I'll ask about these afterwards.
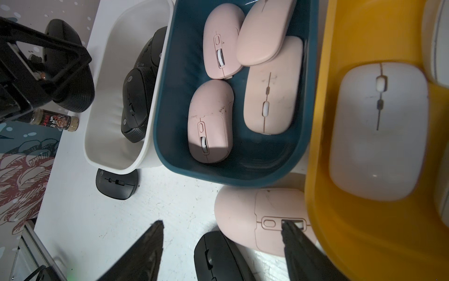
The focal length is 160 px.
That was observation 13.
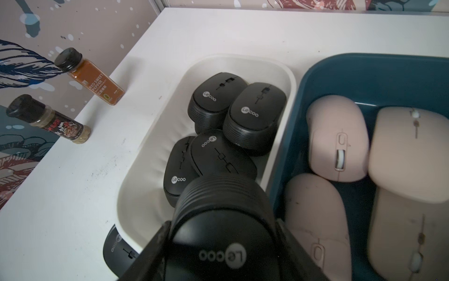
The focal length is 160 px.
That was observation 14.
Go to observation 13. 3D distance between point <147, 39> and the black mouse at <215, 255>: 35.7 cm
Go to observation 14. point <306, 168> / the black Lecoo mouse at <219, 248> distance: 16.7 cm
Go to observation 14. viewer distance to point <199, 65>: 24.4 cm
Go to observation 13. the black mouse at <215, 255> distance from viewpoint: 17.2 cm
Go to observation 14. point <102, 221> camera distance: 25.0 cm
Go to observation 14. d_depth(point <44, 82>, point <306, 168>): 17.0 cm
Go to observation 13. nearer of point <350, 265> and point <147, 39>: point <350, 265>
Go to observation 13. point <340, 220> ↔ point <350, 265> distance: 5.5 cm
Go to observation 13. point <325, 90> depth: 11.1 cm
